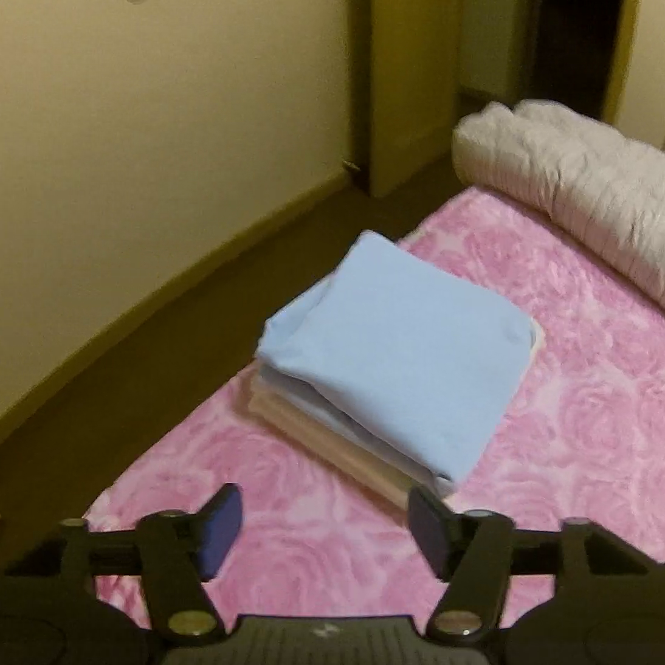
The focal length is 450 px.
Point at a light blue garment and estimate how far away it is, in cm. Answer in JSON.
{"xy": [413, 359], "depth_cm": 42.8}
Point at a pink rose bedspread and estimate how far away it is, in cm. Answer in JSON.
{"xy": [626, 427], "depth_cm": 49.8}
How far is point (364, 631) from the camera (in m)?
0.06
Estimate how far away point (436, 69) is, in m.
1.58
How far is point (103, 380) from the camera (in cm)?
125.4
